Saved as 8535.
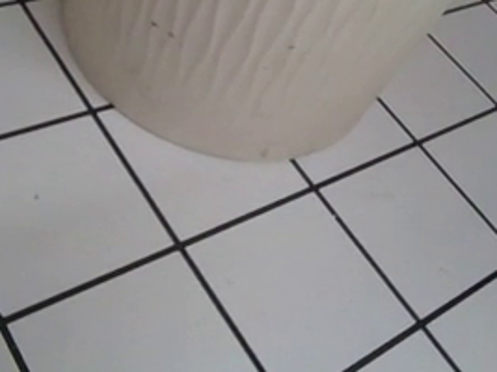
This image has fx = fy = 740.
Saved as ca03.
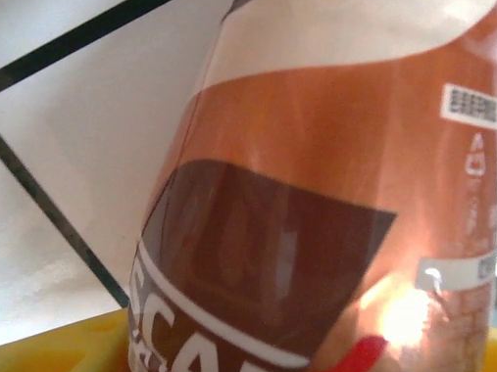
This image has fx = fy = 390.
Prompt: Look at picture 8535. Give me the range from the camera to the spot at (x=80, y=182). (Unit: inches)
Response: 16 in

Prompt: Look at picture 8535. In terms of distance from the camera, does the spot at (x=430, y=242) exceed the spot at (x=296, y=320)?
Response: yes

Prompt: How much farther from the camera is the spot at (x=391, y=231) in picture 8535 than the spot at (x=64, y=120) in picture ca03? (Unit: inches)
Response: 14 in

